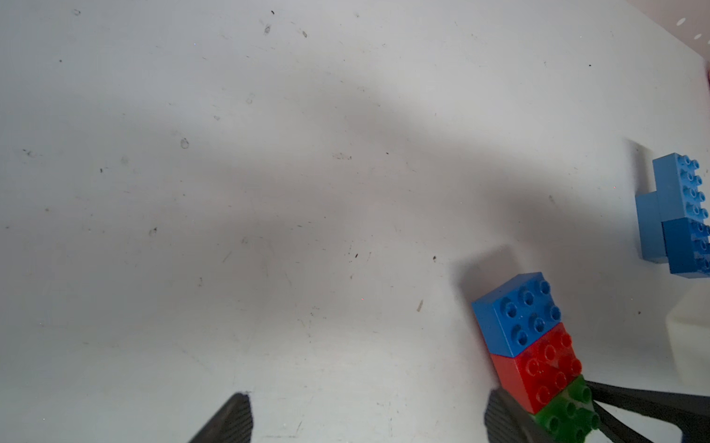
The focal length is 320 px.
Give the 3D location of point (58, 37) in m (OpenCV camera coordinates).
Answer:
(-0.155, -0.090, 0.171)

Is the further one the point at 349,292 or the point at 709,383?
the point at 709,383

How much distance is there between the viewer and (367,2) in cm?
25.3

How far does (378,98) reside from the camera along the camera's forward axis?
0.236 metres

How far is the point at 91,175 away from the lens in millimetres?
163

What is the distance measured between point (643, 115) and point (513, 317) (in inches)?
13.94

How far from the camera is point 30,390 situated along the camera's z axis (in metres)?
0.138

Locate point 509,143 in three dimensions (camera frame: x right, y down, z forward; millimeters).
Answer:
(137, -65, 276)

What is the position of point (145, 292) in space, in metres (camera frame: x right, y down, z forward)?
(-0.103, 0.033, 0.160)

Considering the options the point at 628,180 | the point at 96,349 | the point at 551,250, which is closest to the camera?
the point at 96,349

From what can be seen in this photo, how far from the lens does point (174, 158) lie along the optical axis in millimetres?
178

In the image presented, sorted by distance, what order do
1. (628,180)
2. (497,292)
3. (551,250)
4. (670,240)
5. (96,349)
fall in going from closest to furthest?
(96,349), (497,292), (551,250), (670,240), (628,180)

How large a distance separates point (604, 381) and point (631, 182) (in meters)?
0.204

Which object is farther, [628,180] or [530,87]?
[628,180]

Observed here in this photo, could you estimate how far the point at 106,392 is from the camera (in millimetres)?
146

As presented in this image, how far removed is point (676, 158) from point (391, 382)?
0.352m

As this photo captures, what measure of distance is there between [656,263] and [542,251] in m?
0.162

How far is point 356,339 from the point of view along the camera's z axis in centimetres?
19.1

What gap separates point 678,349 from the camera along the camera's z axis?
0.300m

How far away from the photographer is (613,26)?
0.392 m

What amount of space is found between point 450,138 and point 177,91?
0.191 metres

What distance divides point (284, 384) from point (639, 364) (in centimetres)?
31.4

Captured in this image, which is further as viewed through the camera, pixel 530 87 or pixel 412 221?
pixel 530 87
